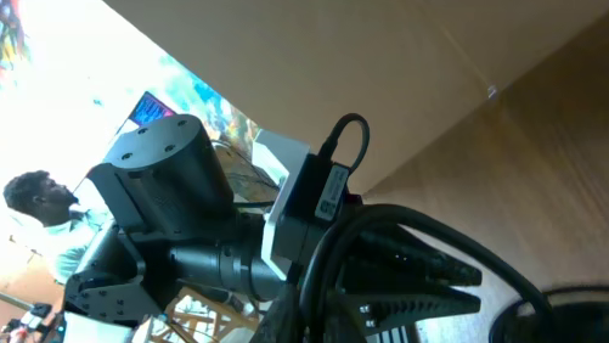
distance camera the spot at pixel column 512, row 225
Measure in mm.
609 millimetres
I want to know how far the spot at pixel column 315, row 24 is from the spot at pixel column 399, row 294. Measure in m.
0.612 metres
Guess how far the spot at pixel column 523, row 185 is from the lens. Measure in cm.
63.4 centimetres
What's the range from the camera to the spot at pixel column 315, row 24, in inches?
28.4 inches
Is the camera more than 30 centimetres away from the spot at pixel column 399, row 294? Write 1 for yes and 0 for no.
0
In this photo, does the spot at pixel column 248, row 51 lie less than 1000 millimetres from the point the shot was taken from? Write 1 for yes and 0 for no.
1
